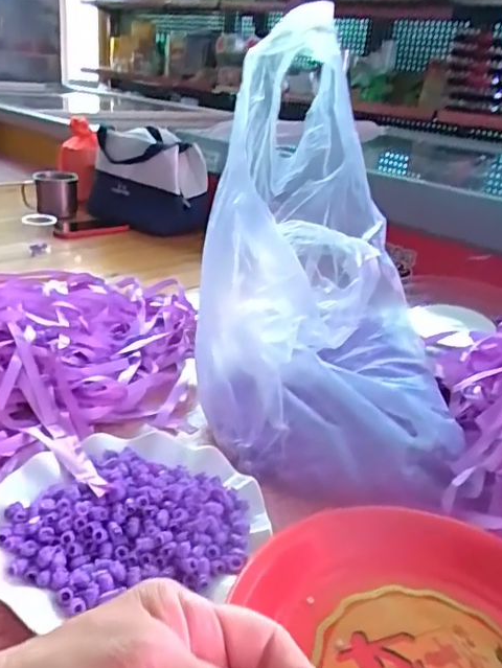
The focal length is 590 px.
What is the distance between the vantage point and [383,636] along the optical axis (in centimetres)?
34.7

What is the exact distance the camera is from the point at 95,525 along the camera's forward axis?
1.240ft

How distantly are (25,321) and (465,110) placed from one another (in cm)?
246.2

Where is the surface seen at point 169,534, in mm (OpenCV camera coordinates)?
(-52, 130, 378)

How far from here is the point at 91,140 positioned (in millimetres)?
1355

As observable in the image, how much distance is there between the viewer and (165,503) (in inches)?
15.59

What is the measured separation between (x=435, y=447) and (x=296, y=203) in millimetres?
262

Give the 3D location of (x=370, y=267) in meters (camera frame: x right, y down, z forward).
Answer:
(0.109, -0.061, 0.543)

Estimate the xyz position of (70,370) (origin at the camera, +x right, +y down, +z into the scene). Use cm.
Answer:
(-16.8, 3.4, 54.5)

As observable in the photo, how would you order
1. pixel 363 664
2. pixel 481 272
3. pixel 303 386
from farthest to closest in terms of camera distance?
1. pixel 481 272
2. pixel 303 386
3. pixel 363 664

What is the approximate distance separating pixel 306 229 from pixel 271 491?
24.3 cm

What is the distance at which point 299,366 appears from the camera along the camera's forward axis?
0.51 metres

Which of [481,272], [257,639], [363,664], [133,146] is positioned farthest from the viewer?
[133,146]

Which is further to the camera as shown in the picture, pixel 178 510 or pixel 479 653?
pixel 178 510

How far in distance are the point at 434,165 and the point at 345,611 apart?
7.356 ft

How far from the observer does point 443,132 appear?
2526 millimetres

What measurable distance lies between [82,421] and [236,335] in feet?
0.50

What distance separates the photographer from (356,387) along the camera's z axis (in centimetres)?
50.3

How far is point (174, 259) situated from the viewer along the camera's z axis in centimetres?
105.2

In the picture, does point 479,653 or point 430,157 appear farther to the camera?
point 430,157

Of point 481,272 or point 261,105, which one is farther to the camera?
point 481,272

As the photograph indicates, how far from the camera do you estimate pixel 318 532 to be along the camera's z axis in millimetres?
394

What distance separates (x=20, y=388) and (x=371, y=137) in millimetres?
1611
